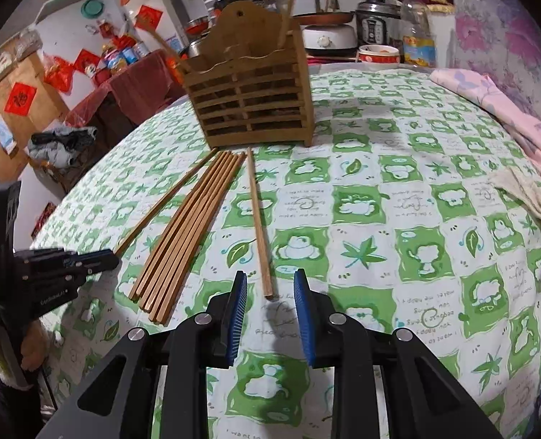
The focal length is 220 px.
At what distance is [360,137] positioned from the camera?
0.23m

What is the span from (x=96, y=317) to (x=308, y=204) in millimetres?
228

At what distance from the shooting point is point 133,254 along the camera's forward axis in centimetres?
19.3

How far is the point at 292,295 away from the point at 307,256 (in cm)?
3.0

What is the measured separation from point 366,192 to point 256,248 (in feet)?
0.34

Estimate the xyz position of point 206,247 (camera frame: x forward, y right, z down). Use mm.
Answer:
(179, -54, 23)

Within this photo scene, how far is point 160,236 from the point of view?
201mm

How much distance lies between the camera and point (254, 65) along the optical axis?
18.9 cm

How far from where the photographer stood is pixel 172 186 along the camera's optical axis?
250 mm

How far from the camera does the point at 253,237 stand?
17.4 cm

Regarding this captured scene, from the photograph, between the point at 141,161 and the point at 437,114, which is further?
the point at 141,161

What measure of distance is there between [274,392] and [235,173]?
0.21 metres

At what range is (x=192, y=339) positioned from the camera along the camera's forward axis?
2.53 inches

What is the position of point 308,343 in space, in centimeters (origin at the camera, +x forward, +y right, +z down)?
(7.1, 1.4, 4.5)

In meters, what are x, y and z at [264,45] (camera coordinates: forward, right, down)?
(0.213, -0.007, -0.216)

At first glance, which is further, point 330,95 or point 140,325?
point 330,95

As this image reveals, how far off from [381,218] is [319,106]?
0.803 ft

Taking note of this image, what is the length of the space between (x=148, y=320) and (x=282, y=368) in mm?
108

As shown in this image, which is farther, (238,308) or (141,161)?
(141,161)

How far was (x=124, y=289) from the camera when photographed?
166 millimetres

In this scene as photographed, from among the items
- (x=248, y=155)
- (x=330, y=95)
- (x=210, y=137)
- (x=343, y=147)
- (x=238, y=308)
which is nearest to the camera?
(x=238, y=308)

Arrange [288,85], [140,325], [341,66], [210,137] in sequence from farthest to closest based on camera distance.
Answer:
[341,66] > [210,137] > [288,85] > [140,325]

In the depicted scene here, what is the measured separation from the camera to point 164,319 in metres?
0.14
